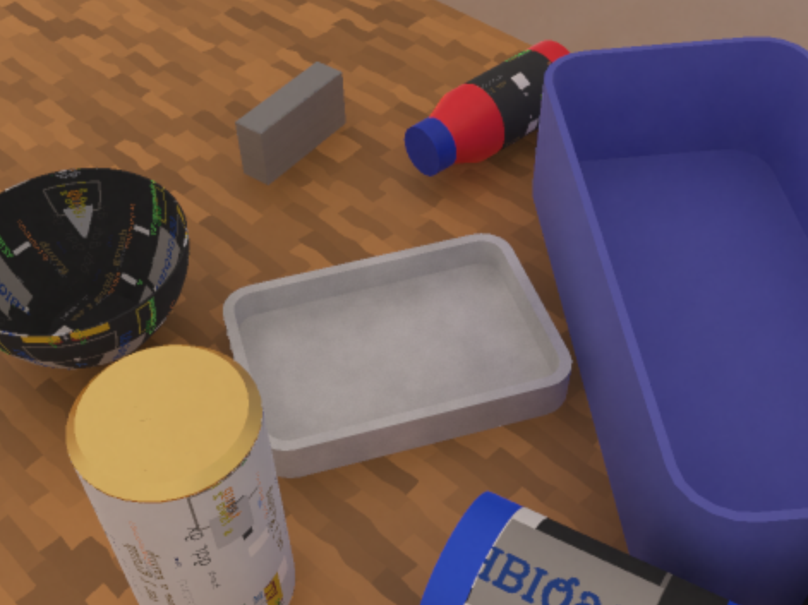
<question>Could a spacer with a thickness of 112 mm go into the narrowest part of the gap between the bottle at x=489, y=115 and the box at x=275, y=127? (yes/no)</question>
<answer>No.</answer>
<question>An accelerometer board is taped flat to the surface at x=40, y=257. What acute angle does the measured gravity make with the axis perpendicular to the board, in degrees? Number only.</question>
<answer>54</answer>
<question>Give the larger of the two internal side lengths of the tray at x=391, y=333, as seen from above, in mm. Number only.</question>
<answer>140</answer>
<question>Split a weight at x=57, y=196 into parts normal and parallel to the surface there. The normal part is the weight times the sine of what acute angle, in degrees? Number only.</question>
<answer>13</answer>
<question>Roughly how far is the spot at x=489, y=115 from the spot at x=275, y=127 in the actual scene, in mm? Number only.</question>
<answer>121</answer>
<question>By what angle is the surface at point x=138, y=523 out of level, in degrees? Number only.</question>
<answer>90</answer>
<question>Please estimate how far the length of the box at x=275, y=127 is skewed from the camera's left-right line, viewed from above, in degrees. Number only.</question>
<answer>53</answer>
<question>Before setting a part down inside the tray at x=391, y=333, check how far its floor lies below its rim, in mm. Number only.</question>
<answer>16</answer>
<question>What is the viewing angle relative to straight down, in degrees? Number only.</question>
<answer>44</answer>
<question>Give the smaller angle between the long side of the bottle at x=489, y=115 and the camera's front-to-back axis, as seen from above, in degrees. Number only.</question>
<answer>50</answer>
